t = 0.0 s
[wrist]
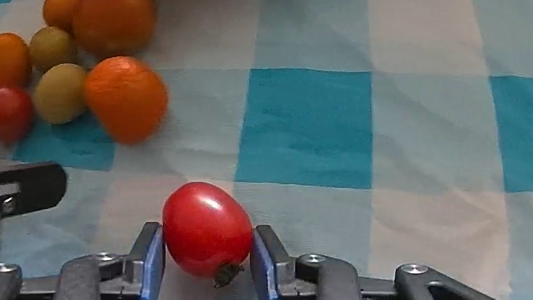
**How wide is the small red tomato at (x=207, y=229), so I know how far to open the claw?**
around 1.2 inches

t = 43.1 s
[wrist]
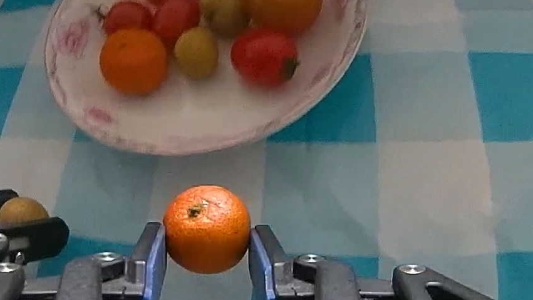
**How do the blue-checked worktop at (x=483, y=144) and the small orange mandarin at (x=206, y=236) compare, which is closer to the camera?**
the small orange mandarin

